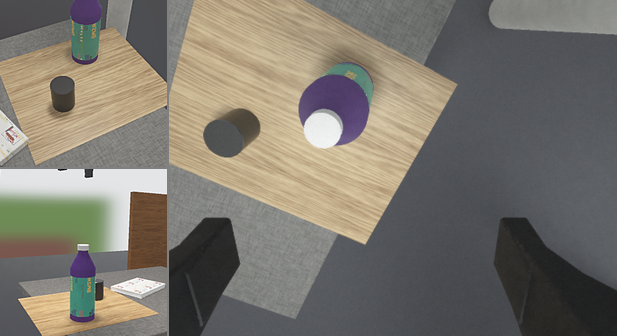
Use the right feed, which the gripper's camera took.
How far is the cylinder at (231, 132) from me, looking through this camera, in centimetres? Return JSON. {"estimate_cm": 41.9}
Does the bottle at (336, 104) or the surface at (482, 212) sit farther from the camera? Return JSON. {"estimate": "surface at (482, 212)"}
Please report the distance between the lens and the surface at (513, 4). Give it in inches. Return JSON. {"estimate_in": 31.1}
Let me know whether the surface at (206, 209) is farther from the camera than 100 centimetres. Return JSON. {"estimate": false}
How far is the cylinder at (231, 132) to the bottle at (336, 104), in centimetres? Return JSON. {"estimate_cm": 19.0}
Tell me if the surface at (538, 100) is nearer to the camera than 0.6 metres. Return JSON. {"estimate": false}
